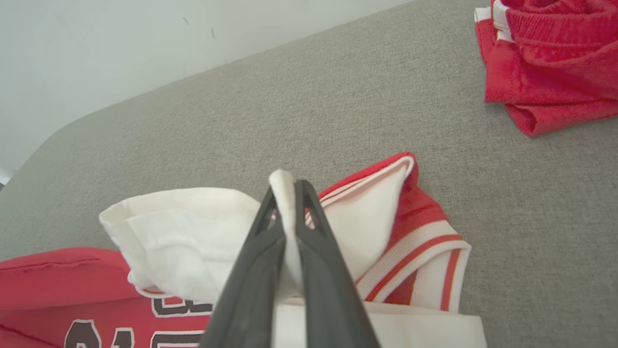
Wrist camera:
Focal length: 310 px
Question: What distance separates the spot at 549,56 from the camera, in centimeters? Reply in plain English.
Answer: The distance between the lens and the spot at 549,56 is 15.1 cm.

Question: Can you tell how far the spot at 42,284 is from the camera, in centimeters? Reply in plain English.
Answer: From the lens, the spot at 42,284 is about 22.6 cm away.

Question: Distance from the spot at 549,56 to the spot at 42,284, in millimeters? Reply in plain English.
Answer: The segment joining the spot at 42,284 and the spot at 549,56 has a length of 361 mm.

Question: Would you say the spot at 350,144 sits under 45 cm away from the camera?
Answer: Yes.

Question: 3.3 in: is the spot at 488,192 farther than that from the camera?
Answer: Yes.

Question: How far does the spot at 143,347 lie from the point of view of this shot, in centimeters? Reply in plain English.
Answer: The distance between the lens and the spot at 143,347 is 19.4 cm.

